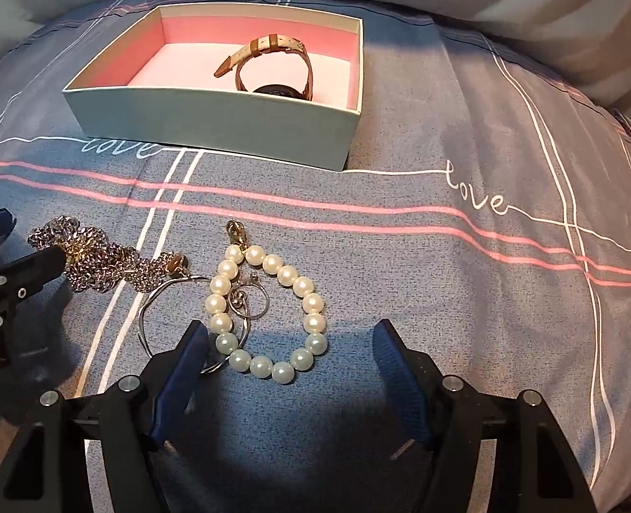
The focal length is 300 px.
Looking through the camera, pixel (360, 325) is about 13 centimeters away.
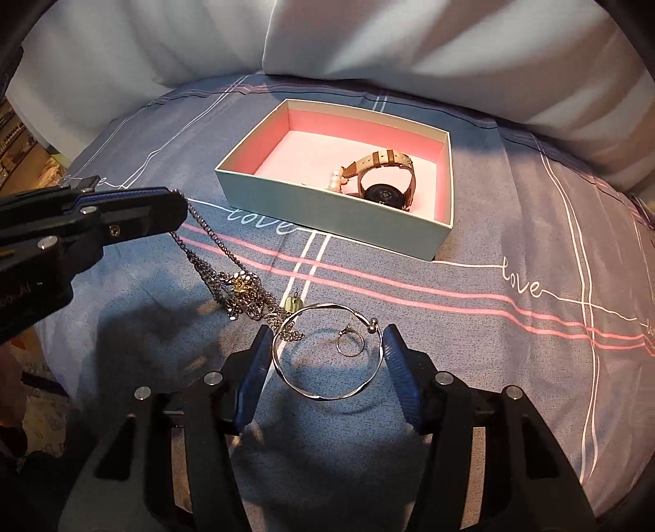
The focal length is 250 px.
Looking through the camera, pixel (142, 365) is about 15 centimeters away.
